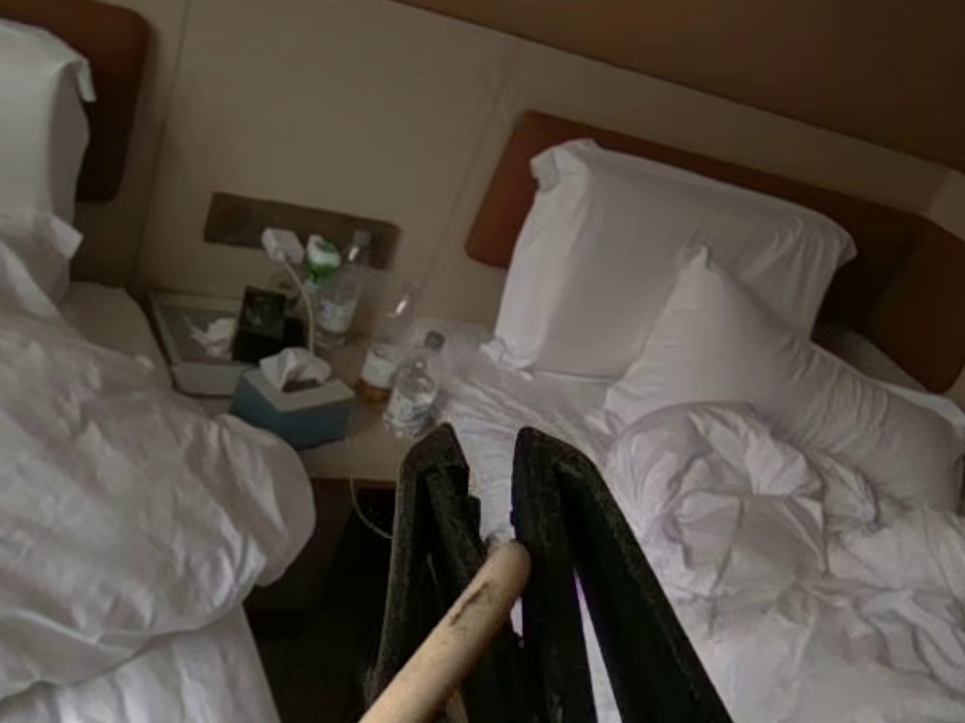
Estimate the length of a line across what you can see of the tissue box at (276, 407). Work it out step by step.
Actual span ≈ 18.5 cm
Edge pixels: (233, 401), (349, 419)
Span in pixels = √((349 - 233)² + (419 - 401)²) = 117 px
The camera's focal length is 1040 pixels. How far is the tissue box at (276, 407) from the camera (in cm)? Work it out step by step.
Depth = focal length · actual span / span in pixels = 1040 · 18.5 / 117 = 164.4 cm
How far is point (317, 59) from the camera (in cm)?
160.5
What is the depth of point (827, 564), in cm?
156.5
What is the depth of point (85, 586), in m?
0.969
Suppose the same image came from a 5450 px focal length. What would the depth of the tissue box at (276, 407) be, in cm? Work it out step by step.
Depth = focal length · actual span / span in pixels = 5450 · 18.5 / 117 = 861.8 cm
